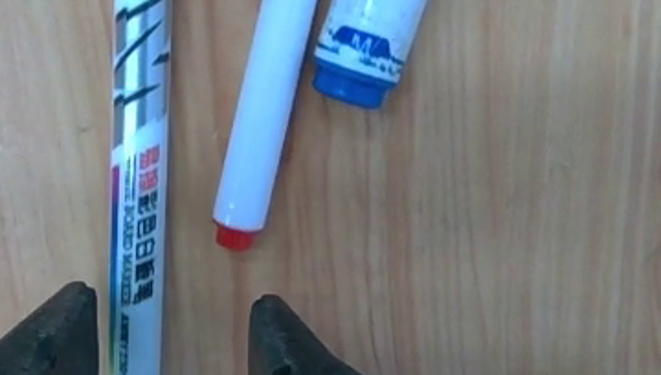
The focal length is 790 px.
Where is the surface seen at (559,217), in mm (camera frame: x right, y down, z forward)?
(44, 6, 164)

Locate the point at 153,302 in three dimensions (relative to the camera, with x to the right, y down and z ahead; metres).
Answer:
(-0.034, 0.022, 0.147)

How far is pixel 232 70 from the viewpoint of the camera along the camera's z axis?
0.146m

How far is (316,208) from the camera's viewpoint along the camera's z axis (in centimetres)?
15.6

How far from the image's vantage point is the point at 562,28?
154 mm

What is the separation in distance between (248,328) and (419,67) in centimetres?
6.1

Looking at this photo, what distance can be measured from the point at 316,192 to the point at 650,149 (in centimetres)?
6.5

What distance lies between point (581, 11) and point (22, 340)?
4.48 inches

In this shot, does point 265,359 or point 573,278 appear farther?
point 573,278

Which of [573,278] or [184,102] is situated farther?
[573,278]

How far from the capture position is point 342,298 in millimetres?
162

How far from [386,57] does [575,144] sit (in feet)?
0.154

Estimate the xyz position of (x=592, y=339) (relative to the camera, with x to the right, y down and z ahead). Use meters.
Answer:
(0.053, 0.032, 0.173)

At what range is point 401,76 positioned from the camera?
0.497 feet

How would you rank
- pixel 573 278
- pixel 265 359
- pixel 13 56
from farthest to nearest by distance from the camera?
pixel 573 278
pixel 13 56
pixel 265 359

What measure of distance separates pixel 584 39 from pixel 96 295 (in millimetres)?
103

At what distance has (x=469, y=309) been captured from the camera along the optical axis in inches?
6.56

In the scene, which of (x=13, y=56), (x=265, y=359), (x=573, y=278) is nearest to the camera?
(x=265, y=359)

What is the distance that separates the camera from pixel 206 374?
0.531 feet

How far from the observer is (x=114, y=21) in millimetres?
140

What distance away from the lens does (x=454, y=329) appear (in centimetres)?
16.7
